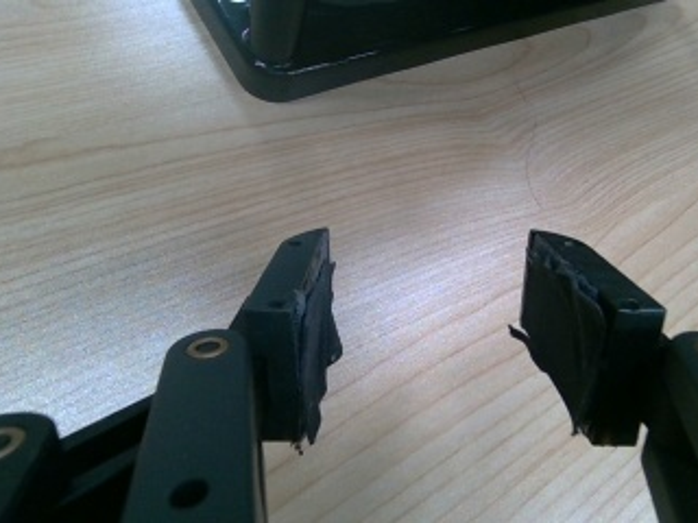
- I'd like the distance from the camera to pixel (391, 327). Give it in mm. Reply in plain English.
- Maybe 142 mm.
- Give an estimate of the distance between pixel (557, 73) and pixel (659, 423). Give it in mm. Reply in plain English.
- Straight line: 188 mm.
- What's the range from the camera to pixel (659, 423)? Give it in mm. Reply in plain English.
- I'd estimate 67 mm.
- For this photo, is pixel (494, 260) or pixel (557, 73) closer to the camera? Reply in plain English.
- It looks like pixel (494, 260) is nearer.
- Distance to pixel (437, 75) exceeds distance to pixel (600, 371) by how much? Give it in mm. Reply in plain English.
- Pixel (437, 75) is farther by 119 mm.
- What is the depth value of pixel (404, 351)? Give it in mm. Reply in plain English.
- That's 140 mm.
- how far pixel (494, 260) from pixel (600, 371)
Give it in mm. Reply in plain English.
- They're about 92 mm apart.
